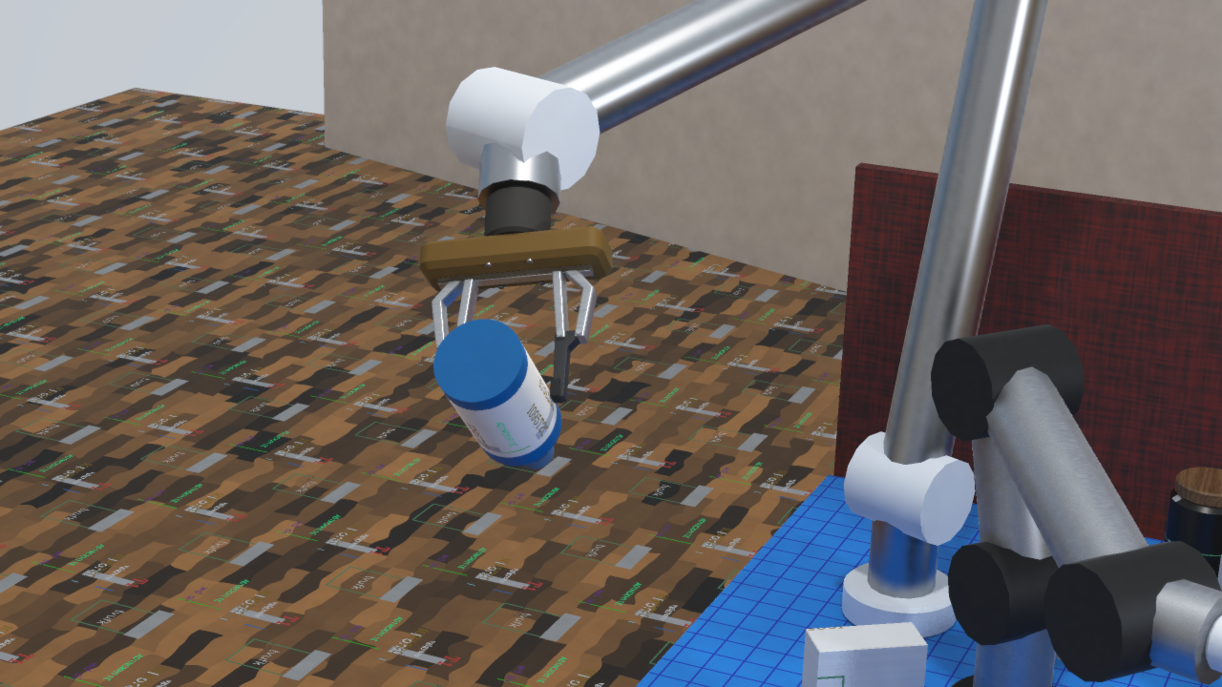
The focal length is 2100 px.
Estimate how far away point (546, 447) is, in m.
1.638
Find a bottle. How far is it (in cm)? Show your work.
Location: (498, 393)
Edges: (464, 421), (537, 372)
Size in the image = √((537 - 464)² + (421 - 372)²) = 88 px
True size ≈ 6.6 cm
Depth = focal length · true size / size in the image = 2100 · 6.6 / 88 = 157.5 cm
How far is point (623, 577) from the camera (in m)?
4.004
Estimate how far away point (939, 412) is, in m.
1.836
